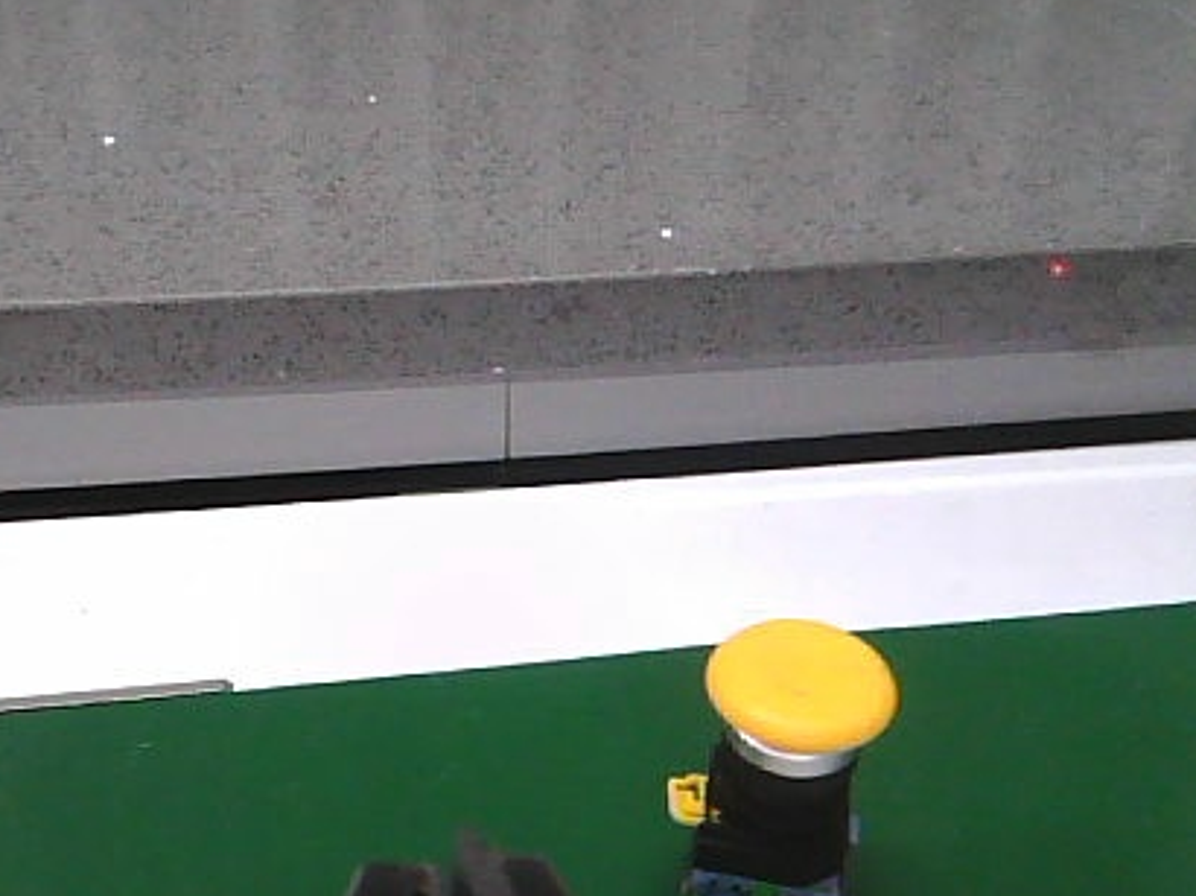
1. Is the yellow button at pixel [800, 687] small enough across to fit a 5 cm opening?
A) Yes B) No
A)
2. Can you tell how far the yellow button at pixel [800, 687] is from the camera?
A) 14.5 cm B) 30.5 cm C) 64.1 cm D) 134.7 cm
B)
